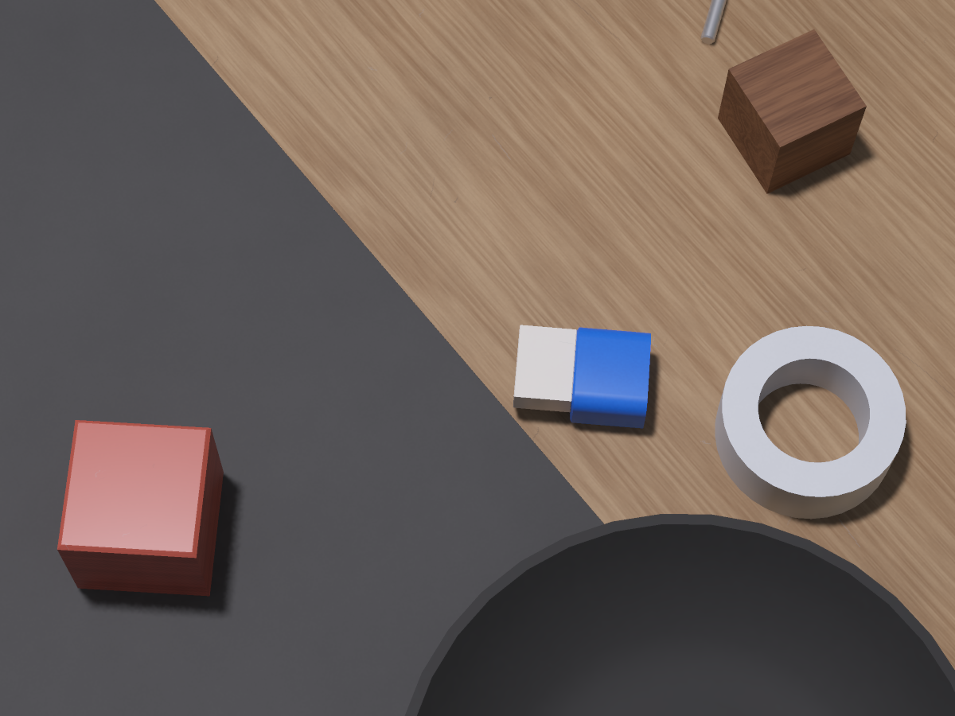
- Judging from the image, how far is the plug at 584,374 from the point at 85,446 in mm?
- 143 mm.
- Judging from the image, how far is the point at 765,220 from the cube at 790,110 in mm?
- 37 mm.
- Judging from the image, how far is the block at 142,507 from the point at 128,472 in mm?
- 11 mm.
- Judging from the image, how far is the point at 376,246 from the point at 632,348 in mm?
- 88 mm.
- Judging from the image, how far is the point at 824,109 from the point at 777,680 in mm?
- 170 mm.
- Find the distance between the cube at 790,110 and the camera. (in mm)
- 653 mm.
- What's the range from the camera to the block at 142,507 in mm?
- 595 mm.
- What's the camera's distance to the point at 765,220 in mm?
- 673 mm.
